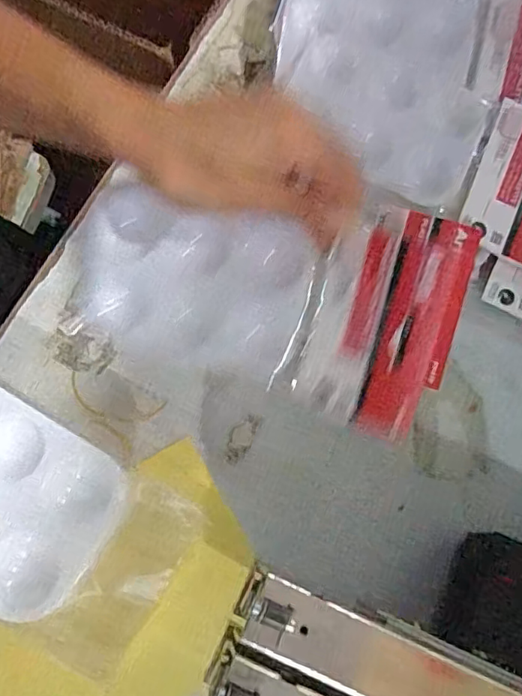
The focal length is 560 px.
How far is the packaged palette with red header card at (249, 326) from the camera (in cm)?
30.4
